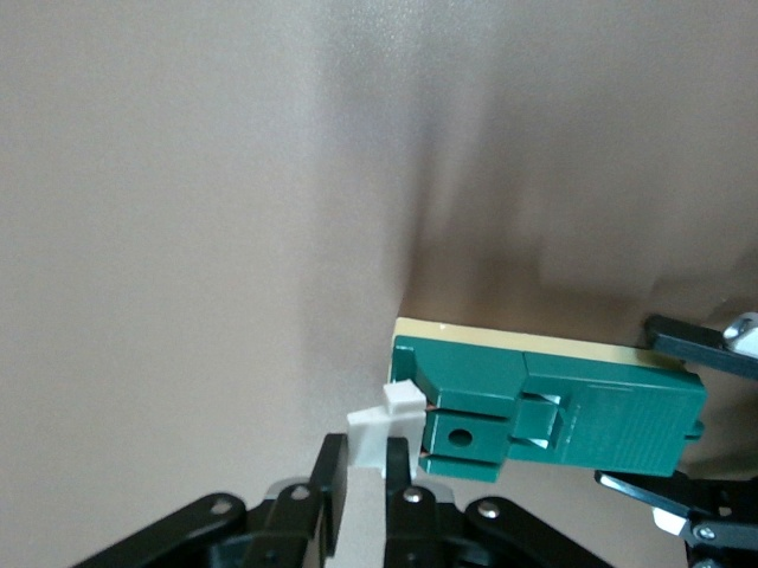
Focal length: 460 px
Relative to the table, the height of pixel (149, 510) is 0 mm.
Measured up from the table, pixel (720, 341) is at 19 mm.
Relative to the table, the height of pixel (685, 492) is 22 mm.
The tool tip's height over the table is 51 mm.
